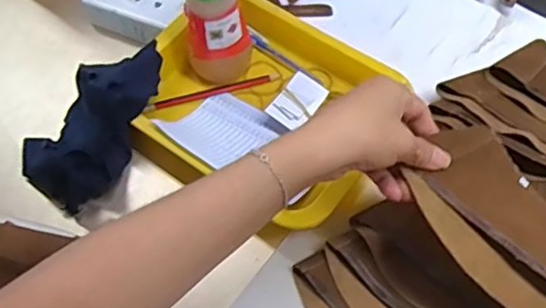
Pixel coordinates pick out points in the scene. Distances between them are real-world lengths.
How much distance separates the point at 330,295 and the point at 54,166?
26.5 cm

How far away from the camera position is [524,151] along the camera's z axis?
1.659ft

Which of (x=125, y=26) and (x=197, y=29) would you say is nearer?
(x=197, y=29)

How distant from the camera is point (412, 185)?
16.72 inches

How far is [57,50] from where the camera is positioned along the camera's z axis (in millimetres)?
646

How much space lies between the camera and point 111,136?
54.5 cm

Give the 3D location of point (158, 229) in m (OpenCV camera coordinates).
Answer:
(-0.066, 0.044, 0.334)

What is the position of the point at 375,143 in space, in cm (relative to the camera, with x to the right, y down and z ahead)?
(6.7, -0.6, 37.8)

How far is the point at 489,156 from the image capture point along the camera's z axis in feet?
1.47

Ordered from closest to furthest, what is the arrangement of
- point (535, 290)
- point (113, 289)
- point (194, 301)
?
point (113, 289)
point (535, 290)
point (194, 301)

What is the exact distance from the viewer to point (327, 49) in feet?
1.98

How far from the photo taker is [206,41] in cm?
55.7

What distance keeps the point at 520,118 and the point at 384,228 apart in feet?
0.55

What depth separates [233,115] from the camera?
593 millimetres

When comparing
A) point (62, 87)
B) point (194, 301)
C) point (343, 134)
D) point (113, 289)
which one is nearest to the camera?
point (113, 289)

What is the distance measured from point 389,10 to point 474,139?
0.813 ft

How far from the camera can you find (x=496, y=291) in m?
0.41

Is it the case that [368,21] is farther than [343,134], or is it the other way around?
[368,21]

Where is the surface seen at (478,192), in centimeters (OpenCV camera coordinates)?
(15.3, 2.9, 43.3)

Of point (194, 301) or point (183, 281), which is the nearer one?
point (183, 281)

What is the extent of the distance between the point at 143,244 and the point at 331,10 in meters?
0.41

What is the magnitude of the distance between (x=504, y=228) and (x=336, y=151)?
148mm

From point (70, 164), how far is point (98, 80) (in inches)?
4.13
